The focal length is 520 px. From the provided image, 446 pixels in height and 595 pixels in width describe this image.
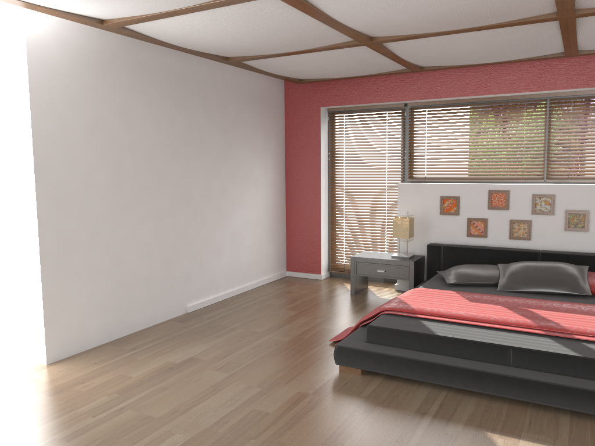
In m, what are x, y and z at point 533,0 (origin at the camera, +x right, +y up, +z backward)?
(1.39, 1.31, -3.04)

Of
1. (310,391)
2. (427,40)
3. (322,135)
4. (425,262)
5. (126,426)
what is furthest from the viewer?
(322,135)

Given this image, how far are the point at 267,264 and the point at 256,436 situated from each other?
360 centimetres

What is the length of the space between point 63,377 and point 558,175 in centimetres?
476

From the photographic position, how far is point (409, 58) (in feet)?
15.4

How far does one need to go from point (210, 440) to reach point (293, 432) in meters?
0.43

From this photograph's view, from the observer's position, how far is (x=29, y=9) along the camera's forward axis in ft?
11.3

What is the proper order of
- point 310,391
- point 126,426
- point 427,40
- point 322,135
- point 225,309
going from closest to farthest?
point 126,426 < point 310,391 < point 427,40 < point 225,309 < point 322,135

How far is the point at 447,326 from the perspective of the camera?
349 centimetres

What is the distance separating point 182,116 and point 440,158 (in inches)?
111

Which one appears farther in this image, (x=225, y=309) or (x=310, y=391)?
(x=225, y=309)

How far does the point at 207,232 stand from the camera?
17.0 ft

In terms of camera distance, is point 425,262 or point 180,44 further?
point 425,262

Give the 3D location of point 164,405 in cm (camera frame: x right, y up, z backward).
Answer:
(-78, -108, -304)

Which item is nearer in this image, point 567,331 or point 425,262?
point 567,331

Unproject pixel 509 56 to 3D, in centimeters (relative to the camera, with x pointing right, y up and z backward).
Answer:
(184, 145, -448)

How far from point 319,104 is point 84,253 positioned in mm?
3366

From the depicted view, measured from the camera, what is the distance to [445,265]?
534 centimetres

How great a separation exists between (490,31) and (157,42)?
8.21 ft

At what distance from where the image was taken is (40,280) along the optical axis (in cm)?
362

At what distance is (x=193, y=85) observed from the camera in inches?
193

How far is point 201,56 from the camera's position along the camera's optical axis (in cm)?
451

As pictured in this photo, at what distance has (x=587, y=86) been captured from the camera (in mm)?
4815
